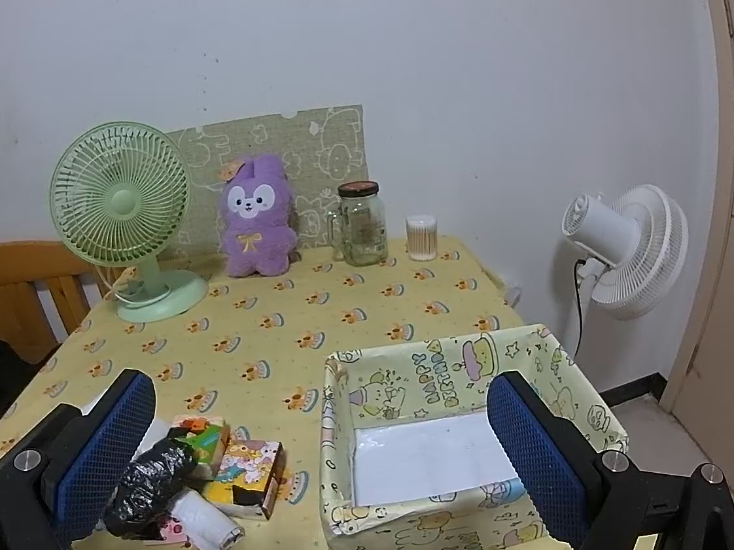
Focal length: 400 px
**Question:** Suppose a straight sweep across the picture passes the white floor fan and then the purple plush toy. Does it end on the right or left side?
**Answer:** left

**Question:** To move the white floor fan farther from the middle of the picture, which way would it have to go, left or right?
**Answer:** right

